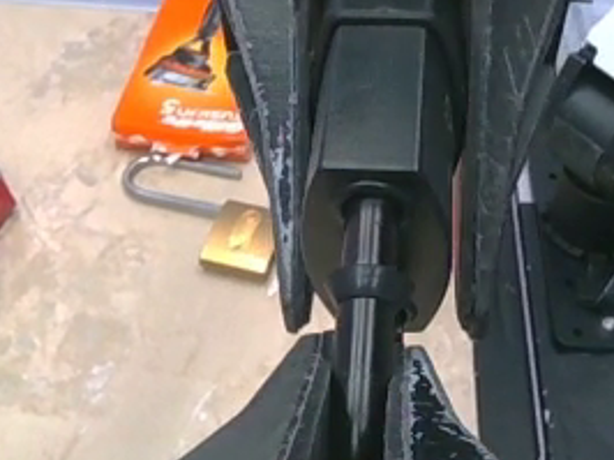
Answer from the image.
**Please verify whether the lens is less than 20 cm from the thin stem at (358,264).
1: Yes
2: No**
1

**How much distance separates the camera from the surface at (289,264)?
1: 61.0 cm
2: 32.3 cm
3: 17.1 cm**
3

**the depth at the surface at (144,158)?
1: 40.1 cm
2: 67.4 cm
3: 113.1 cm
4: 189.9 cm**
2

**What depth does the camera see the surface at (490,236) at?
1: 16.6 cm
2: 31.9 cm**
1

**If I'm looking through this camera, how far away is the surface at (192,273)?
1: 60.5 cm
2: 29.1 cm**
1

